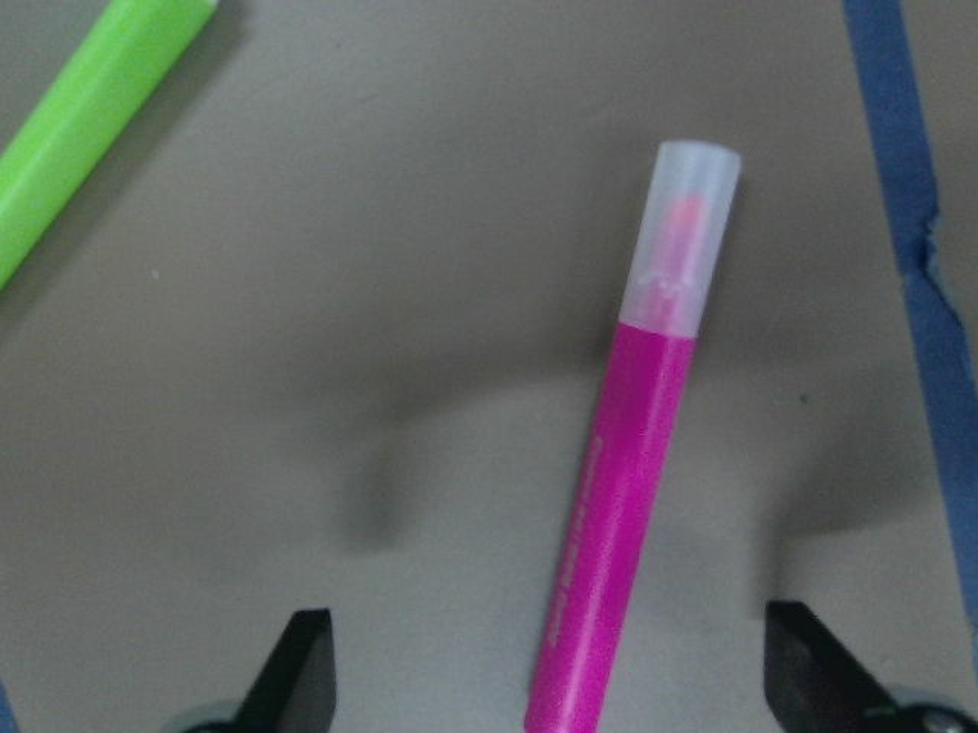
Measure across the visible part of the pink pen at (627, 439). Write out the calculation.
Physical span ≈ 1.5 cm
Edges: (592, 431), (666, 449)
Apparent span = √((666 − 592)² + (449 − 431)²) = 76 px
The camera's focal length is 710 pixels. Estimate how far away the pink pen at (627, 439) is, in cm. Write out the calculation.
Distance = focal length × physical span ÷ apparent span = 710 × 1.5 ÷ 76 = 14.0 cm
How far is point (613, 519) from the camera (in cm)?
14.1
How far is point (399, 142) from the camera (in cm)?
14.7
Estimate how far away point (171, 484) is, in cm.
16.6
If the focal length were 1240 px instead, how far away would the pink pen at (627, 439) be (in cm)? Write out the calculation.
Distance = focal length × physical span ÷ apparent span = 1240 × 1.5 ÷ 76 = 24.5 cm
